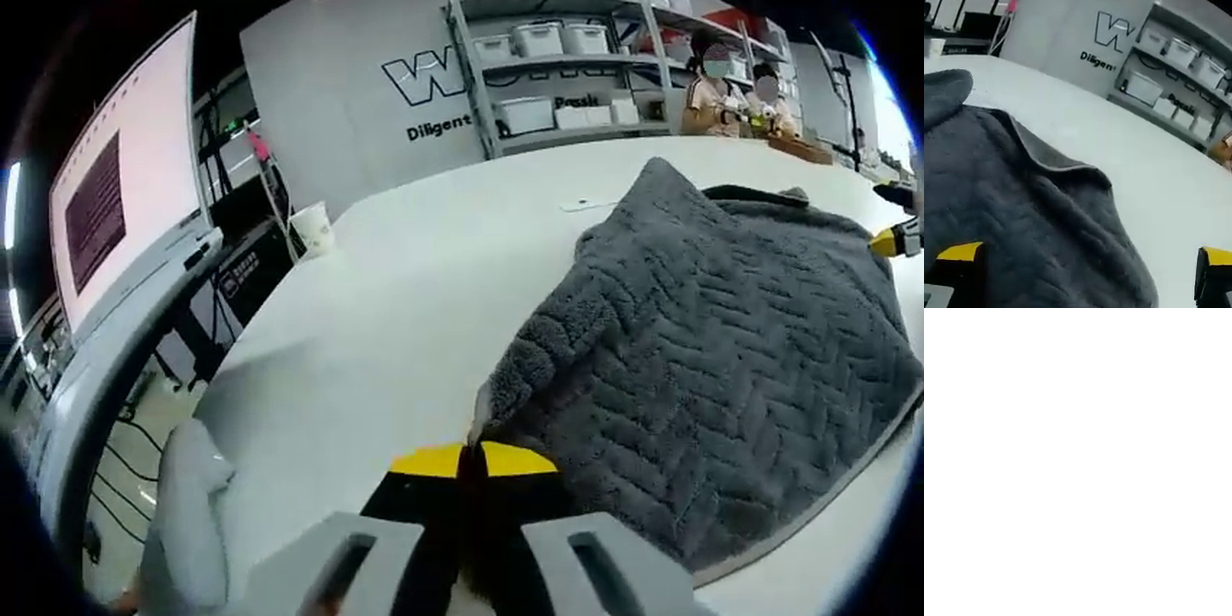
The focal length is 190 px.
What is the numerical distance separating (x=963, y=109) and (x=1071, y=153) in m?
0.213

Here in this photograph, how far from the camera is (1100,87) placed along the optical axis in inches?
99.45

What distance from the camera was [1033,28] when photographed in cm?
227.1

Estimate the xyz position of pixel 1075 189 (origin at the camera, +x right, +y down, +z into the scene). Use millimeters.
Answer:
(-3, 44, 239)

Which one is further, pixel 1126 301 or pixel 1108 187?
pixel 1108 187

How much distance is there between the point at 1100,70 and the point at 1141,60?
1.842 feet

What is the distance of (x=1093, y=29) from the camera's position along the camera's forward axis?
7.333 feet

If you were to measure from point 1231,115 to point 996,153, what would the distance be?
302.3 cm

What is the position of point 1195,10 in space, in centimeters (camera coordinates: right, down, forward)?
(157.8, -199.8, 177.3)

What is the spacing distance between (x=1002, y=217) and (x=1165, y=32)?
2.735m

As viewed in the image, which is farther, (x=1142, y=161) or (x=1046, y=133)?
(x=1142, y=161)

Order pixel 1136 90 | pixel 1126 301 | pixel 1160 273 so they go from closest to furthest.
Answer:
pixel 1126 301 → pixel 1160 273 → pixel 1136 90

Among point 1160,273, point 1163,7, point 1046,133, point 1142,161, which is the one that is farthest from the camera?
point 1163,7

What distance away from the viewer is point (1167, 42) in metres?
1.745

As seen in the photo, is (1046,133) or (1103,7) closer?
(1046,133)

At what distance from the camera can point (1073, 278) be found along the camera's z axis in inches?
5.48

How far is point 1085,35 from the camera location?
2288 mm

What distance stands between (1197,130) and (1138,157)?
6.952ft

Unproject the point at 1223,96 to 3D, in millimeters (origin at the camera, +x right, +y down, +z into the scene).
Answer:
(1535, -631, 1598)

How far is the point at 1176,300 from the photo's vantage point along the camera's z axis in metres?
0.147

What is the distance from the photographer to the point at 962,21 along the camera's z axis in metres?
2.901

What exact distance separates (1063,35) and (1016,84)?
2213 millimetres

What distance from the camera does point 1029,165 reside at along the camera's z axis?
0.221 metres
